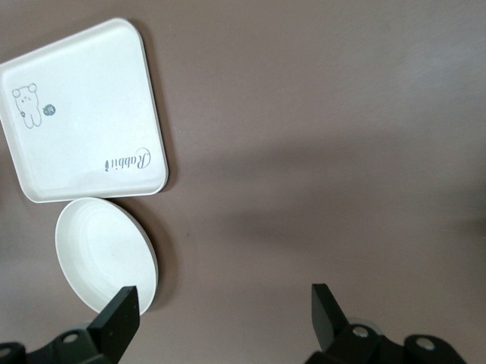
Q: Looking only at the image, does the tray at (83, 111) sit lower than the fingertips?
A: no
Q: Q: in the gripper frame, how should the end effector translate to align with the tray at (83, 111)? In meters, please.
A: left: 0.213 meters and up: 0.132 meters
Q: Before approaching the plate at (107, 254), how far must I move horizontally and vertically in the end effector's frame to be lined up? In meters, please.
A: left: 0.207 meters and down: 0.090 meters
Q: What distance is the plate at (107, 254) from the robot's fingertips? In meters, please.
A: 0.374 meters
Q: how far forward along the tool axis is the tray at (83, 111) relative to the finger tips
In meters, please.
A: 0.263 meters
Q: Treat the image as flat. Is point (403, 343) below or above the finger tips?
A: below
